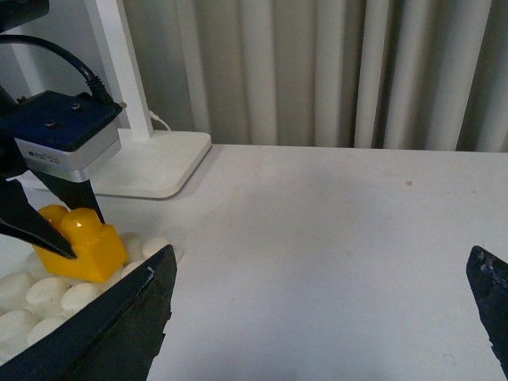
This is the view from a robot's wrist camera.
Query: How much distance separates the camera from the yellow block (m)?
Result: Somewhere near 0.263 meters.
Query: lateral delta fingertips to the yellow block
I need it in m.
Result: 0.147 meters left or so.
